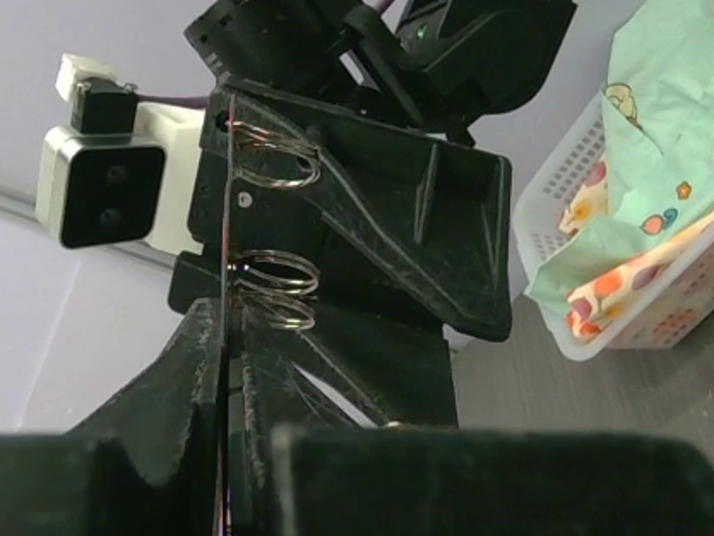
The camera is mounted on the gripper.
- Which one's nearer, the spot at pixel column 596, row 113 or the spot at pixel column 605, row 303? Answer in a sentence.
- The spot at pixel column 605, row 303 is nearer the lens.
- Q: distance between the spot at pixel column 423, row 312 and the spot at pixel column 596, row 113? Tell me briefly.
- Straight line: 65.7cm.
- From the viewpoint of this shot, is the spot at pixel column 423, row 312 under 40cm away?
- yes
